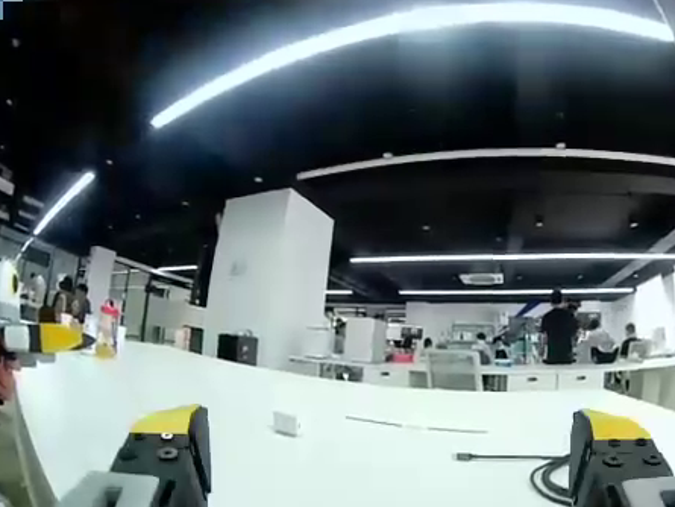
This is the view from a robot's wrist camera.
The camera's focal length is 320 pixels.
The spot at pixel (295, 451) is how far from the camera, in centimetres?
Maybe 38.4 centimetres.

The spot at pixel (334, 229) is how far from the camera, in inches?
196.7 inches or so.

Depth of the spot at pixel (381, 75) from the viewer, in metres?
That's 2.281 metres.

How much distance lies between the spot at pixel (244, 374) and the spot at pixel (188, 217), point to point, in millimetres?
Approximately 4226 millimetres.

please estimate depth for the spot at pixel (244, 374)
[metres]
It's 1.170 metres away.

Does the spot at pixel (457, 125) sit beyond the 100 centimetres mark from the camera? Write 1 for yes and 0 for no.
1

